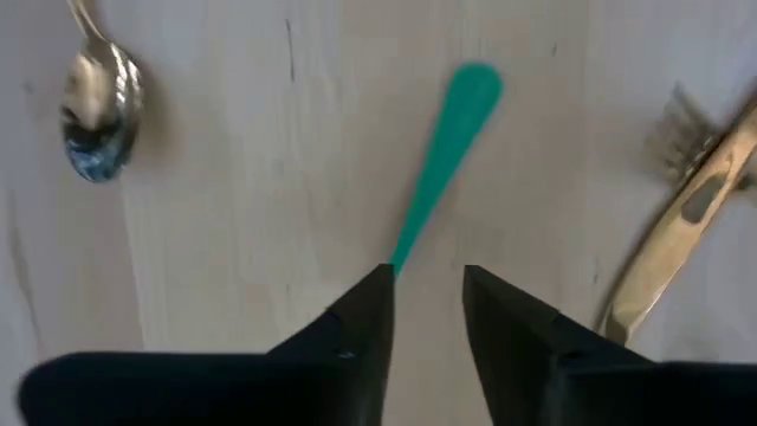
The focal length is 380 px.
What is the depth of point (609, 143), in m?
0.15
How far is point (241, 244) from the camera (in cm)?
16.0
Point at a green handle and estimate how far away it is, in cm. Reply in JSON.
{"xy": [402, 241], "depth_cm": 16.0}
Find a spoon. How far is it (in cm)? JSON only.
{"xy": [101, 113], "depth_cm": 14.0}
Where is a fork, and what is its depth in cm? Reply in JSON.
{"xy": [699, 202], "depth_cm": 15.7}
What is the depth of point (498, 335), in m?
0.08
